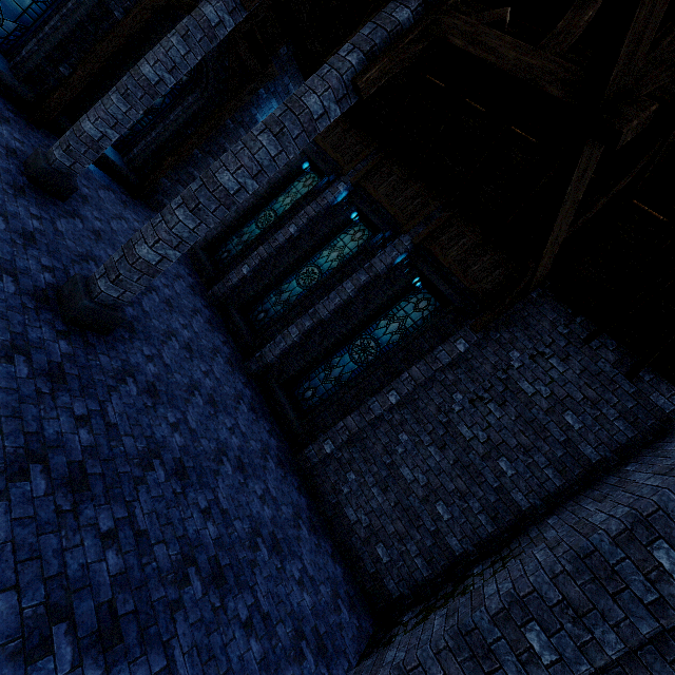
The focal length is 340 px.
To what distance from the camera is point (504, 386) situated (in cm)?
714

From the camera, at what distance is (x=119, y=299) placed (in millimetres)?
5375

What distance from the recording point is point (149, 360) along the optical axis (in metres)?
6.23

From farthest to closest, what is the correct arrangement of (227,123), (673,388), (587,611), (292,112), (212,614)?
(227,123), (673,388), (292,112), (212,614), (587,611)

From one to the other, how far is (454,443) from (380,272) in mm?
4590

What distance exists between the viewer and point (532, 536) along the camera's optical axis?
567 centimetres

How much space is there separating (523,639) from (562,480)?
3743 millimetres

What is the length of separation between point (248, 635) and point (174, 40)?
9944 millimetres

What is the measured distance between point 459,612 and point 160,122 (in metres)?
14.0

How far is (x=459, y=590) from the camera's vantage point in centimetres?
561

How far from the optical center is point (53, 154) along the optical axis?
688 centimetres

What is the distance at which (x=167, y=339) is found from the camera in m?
7.23

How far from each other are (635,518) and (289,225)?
9.94 metres

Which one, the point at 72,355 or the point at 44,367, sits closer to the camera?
the point at 44,367

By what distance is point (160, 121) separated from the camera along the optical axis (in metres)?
10.7

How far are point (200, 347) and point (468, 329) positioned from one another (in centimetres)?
637

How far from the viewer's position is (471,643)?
357 cm

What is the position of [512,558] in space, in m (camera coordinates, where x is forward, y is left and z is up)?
(5.36, -2.77, -3.51)

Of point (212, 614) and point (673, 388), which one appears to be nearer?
point (212, 614)

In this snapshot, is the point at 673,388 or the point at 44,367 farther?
the point at 673,388

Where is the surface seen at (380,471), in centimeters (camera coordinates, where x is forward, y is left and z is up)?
(752, -95, -300)

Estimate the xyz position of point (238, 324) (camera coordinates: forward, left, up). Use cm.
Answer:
(1018, 297, 40)

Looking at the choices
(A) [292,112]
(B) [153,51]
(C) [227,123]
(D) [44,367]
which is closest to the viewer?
(D) [44,367]
